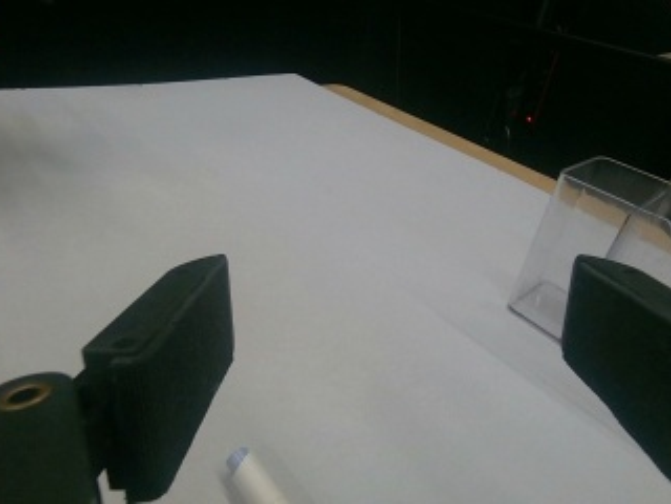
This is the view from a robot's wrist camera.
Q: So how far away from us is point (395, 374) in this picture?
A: From the lens, point (395, 374) is about 24.8 cm away.
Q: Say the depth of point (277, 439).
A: The distance between the lens and point (277, 439) is 20.7 cm.
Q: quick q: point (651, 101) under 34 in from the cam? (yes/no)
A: No.
